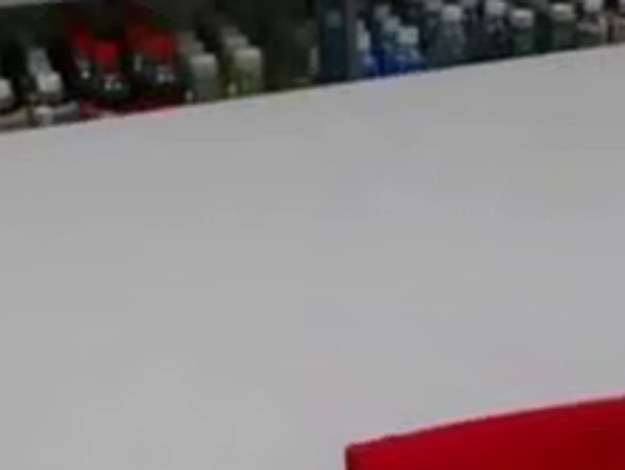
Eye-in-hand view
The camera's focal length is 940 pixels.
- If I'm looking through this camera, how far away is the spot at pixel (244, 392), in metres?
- 0.343 m
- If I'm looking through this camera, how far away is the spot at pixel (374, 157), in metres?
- 0.526 m
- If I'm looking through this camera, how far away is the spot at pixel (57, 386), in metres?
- 0.351 m
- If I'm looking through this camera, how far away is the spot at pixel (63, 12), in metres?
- 1.518 m
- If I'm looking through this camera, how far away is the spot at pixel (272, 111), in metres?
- 0.589 m
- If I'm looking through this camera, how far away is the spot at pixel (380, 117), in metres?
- 0.577 m
